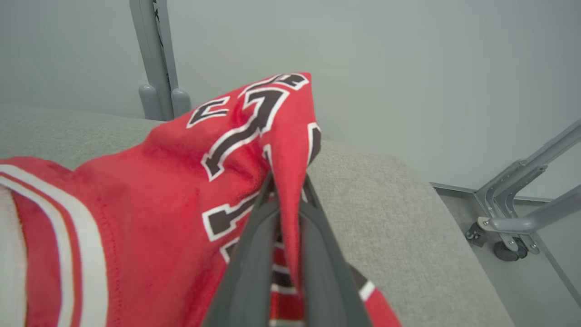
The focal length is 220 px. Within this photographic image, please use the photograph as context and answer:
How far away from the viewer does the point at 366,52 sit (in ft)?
1.44

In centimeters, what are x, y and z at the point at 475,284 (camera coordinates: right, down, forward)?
(16.9, 11.1, 19.1)

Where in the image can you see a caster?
(506, 252)

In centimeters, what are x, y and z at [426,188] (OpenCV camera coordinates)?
(16.9, 3.3, 26.8)

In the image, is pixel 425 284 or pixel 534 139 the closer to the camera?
pixel 425 284

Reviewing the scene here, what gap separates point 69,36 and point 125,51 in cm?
9.9

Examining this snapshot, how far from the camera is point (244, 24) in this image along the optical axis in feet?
1.31

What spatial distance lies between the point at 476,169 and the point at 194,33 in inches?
35.12

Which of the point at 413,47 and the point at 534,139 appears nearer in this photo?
the point at 413,47

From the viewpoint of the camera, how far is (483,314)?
0.17m

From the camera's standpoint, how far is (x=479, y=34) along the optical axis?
41.2cm

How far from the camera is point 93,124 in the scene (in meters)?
0.23

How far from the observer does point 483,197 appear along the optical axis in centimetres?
68.1

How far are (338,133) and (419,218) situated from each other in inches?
15.34

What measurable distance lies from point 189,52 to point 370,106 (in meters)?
0.41

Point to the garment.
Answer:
(159, 204)

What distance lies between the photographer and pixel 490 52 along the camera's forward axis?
43.6cm

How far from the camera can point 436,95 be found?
1.677 feet

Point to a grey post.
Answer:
[156, 59]

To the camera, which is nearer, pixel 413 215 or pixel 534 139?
pixel 413 215
